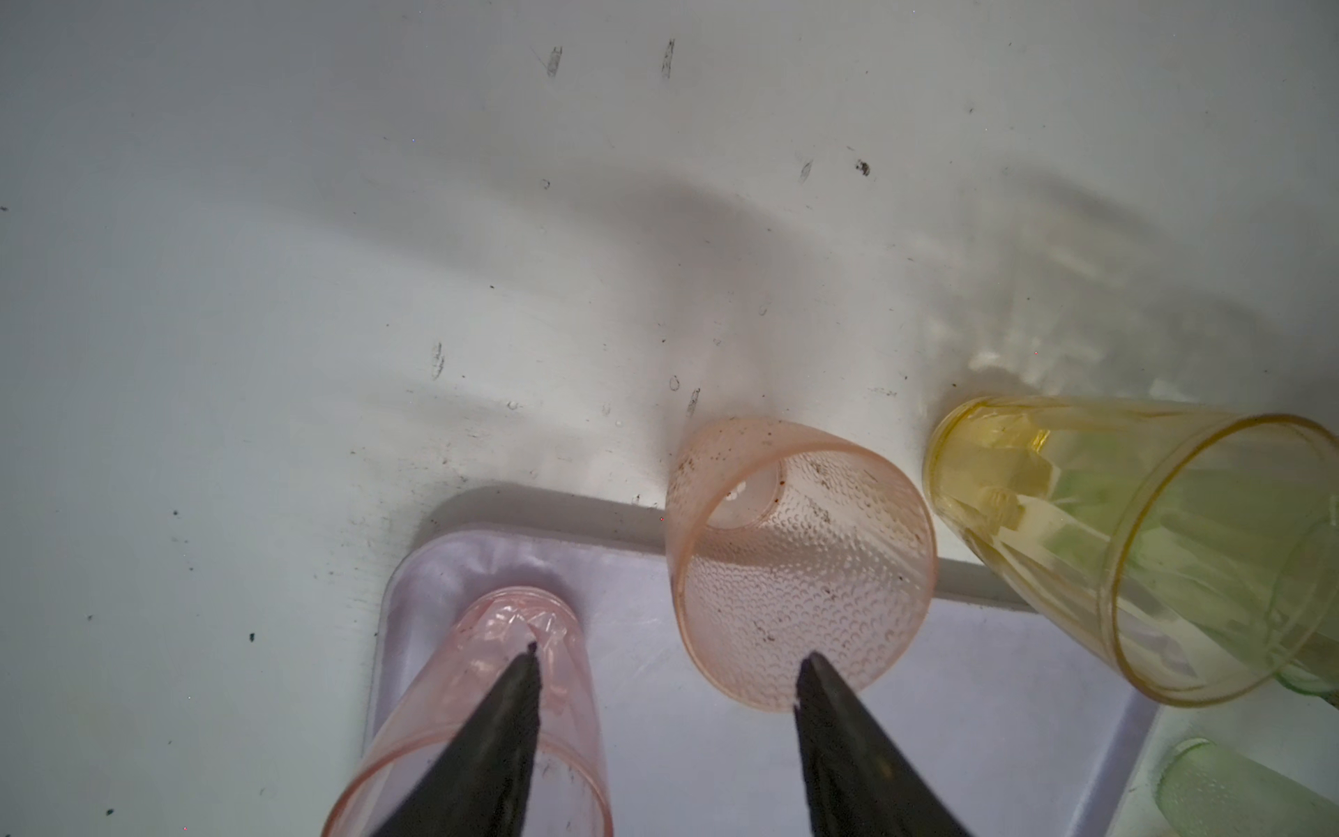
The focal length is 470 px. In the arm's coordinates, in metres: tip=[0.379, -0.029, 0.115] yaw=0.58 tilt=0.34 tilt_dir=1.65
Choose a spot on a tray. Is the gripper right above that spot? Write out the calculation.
Tray: pixel (1020, 727)
Spot straight below the gripper: (620, 497)
Gap right in the picture: about 0.208 m
Gap up in the picture: about -0.130 m
Picture right, in the arm's axes = (cos(yaw), sin(yaw)) = (cos(0.58), sin(0.58)) = (0.836, 0.548)
Picture up, in the arm's axes = (-sin(yaw), cos(yaw)) = (-0.548, 0.836)
Move = gap right * picture right + gap up * picture up = 0.208 * (0.836, 0.548) + (-0.130) * (-0.548, 0.836) = (0.245, 0.005) m
New position = tip + move = (0.379, -0.029) + (0.245, 0.005) = (0.624, -0.024) m
Distance to move = sqrt(0.245^2 + 0.005^2) = 0.245 m
Lined up (within 0.02 m)? 0.245 >= 0.02, so no
